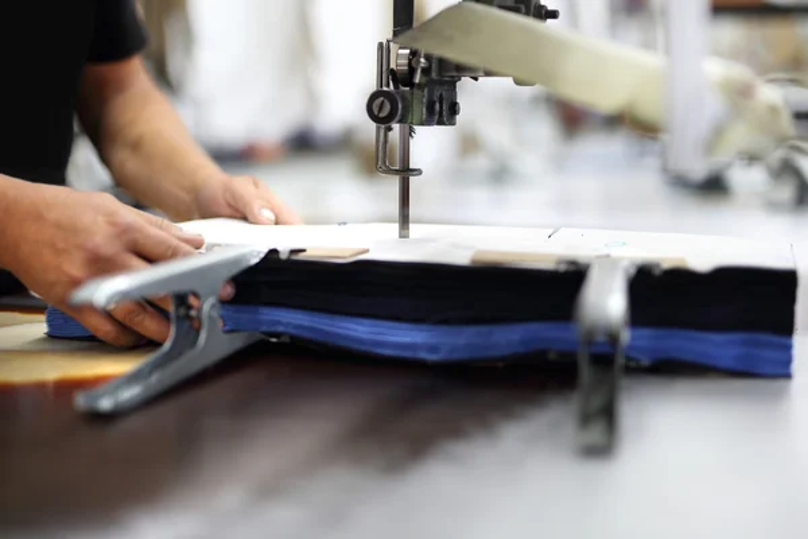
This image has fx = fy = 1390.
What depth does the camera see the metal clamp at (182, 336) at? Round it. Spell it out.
thirty-nine inches

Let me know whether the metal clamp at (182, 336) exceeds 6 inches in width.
no

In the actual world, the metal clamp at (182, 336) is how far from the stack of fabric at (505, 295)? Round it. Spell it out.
nine inches

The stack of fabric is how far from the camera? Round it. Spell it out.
thirty-nine inches

